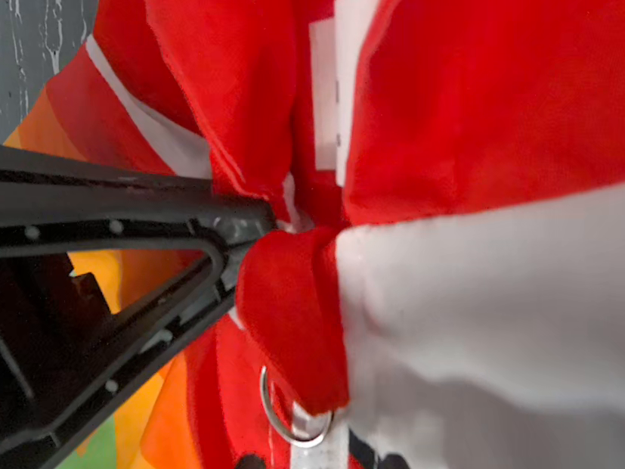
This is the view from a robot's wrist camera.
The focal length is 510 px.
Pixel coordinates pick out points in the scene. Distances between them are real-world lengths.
The direct distance between the spot at pixel (372, 250) and the spot at pixel (301, 462) works out to 4 cm.
From the viewpoint of this photo, the spot at pixel (360, 121) is 8 cm away.
The scene depth at the spot at pixel (372, 250) is 9 cm.
The spot at pixel (109, 441) lies at roughly 17 cm from the camera.
In this photo, of the spot at pixel (92, 305) and the spot at pixel (301, 462), the more distant one is the spot at pixel (92, 305).
The distance from the camera to the spot at pixel (252, 266) is 10 cm.
